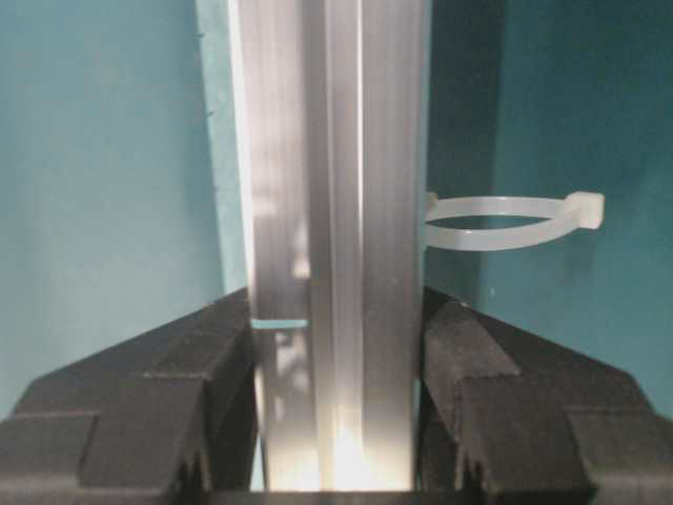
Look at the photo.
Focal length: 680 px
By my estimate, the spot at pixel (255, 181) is 10.8 cm from the camera.
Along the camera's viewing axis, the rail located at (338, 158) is 10.7 cm out.
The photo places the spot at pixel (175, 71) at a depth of 17.1 cm.
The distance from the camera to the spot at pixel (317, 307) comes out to 11.3 cm.
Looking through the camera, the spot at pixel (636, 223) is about 19.1 cm away.
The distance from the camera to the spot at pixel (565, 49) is 17.1 cm.
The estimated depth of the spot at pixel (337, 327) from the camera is 11.4 cm.
